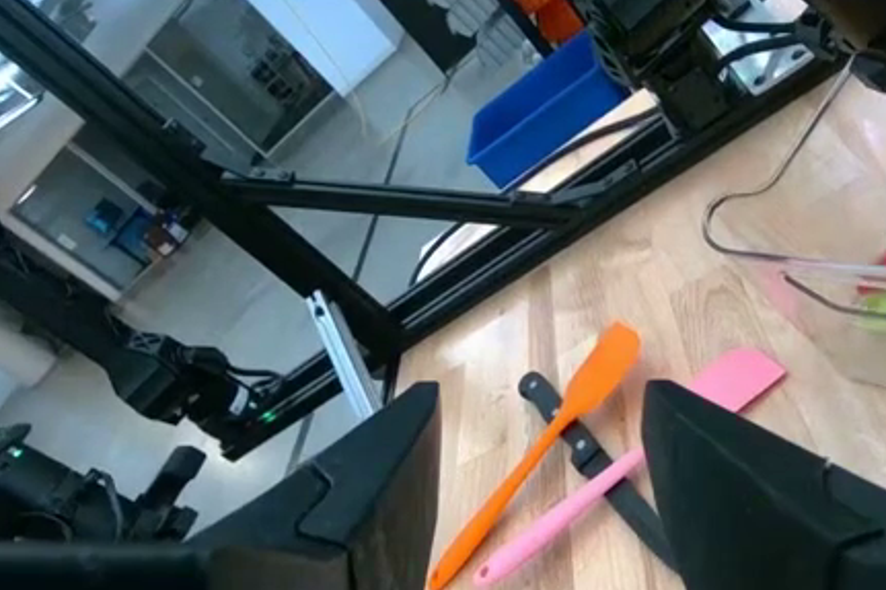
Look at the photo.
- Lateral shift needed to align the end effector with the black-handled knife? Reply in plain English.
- Measured sideways from the fingers, the position of the black-handled knife is 0.056 m to the right.
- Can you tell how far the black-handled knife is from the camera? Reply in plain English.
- In camera coordinates, the black-handled knife has a depth of 0.390 m.
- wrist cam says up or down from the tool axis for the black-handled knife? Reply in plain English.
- To point right at the black-handled knife, the image-frame shift for the gripper is down.
